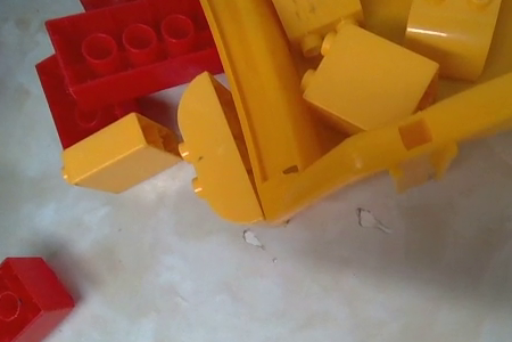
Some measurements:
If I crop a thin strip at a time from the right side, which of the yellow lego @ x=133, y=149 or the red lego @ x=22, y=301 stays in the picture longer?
the red lego
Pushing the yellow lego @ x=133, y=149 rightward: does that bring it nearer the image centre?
yes
